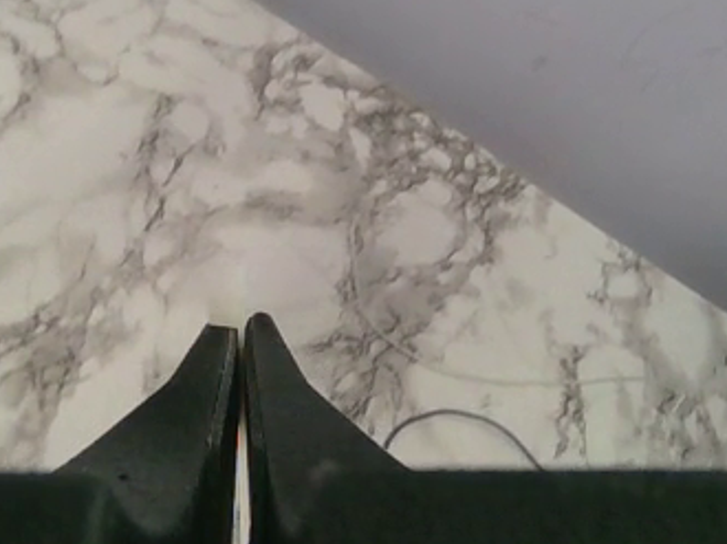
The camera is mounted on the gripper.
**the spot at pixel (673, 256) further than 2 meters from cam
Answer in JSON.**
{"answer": false}

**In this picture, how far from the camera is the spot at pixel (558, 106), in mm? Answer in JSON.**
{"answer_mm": 756}

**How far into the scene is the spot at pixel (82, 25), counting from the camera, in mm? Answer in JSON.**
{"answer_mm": 548}

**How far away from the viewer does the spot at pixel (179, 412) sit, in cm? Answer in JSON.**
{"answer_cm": 9.8}

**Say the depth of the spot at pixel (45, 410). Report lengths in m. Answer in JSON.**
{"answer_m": 0.364}

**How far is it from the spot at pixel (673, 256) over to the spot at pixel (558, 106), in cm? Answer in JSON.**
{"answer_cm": 17.4}

